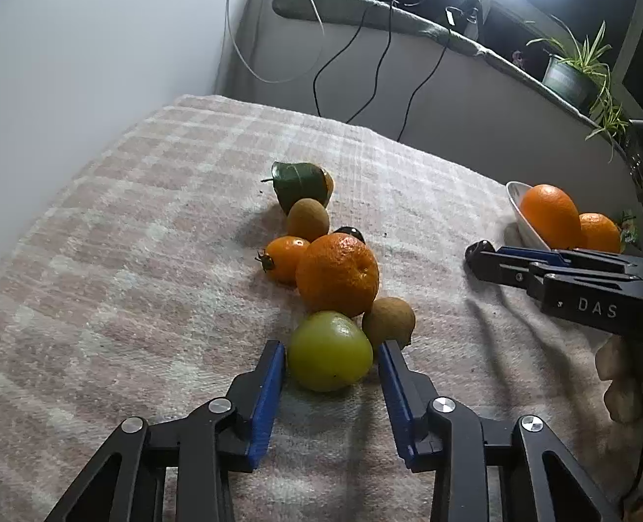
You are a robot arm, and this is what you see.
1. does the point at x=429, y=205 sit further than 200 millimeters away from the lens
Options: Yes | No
Yes
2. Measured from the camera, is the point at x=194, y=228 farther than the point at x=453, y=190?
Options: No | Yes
No
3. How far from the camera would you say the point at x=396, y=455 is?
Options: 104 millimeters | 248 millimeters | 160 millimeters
104 millimeters
